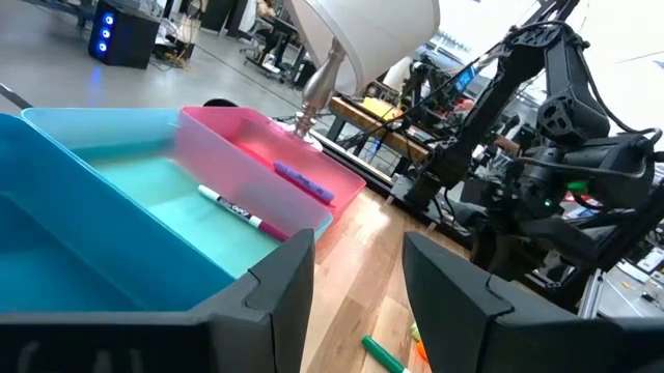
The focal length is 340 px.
**Tool tip moves 20 cm along its heading. Still short of the blue bin near (93, 257) afterwards?**
Nope

**how far to strafe and how far to raise or lower to aim at the green marker near (377, 351)**
The offset is 3.1 cm to the right and 20.3 cm down.

**How far do I shift left or right to line up with the blue bin near (93, 257)?**
It comes to 19.7 cm to the left.

**Give the depth of the green marker near (377, 351) relative to the camera.**
32.4 cm or so.

